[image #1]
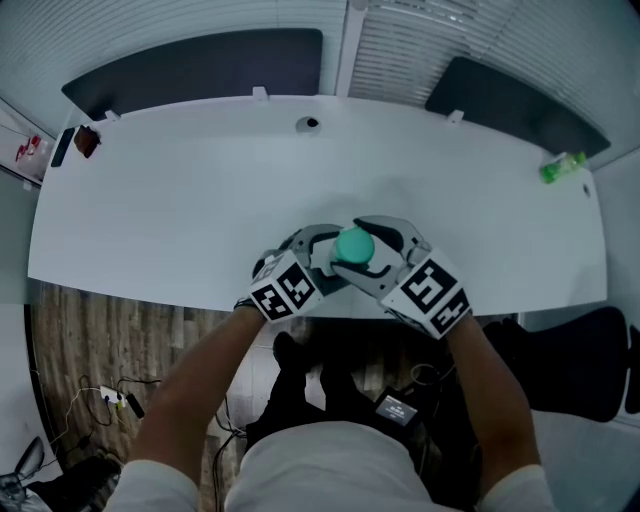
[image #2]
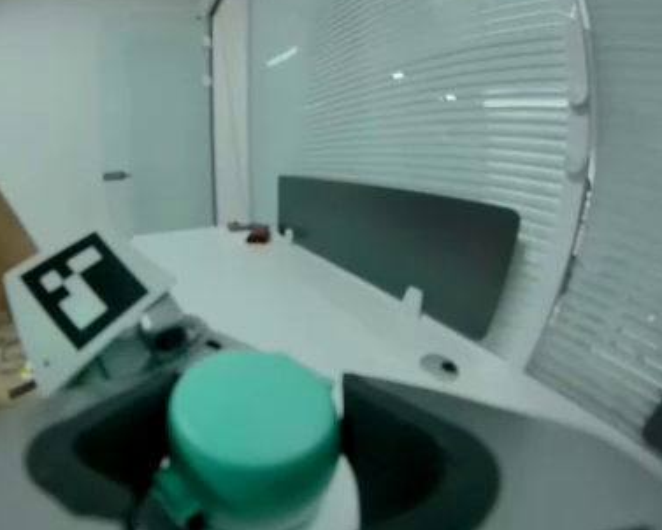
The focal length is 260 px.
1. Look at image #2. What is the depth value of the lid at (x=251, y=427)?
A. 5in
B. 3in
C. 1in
B.
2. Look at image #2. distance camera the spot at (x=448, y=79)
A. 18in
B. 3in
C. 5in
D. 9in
A.
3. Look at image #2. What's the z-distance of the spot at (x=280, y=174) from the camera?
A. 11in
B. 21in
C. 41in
C.
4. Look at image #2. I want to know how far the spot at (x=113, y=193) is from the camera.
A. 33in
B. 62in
B.
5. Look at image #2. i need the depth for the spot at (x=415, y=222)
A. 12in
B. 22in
B.
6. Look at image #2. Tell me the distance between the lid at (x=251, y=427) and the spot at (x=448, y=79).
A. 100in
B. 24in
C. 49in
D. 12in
B.
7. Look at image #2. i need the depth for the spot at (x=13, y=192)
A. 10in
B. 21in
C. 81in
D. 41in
D.
